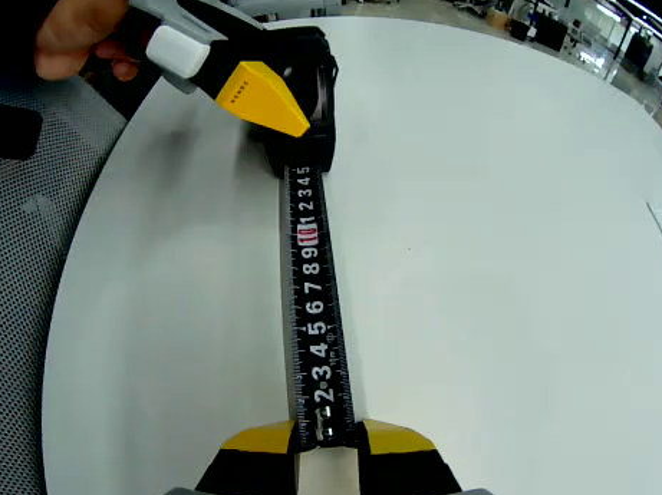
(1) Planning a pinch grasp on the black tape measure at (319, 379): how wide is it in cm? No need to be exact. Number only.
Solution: 2
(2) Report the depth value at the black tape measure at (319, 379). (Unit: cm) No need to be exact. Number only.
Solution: 12
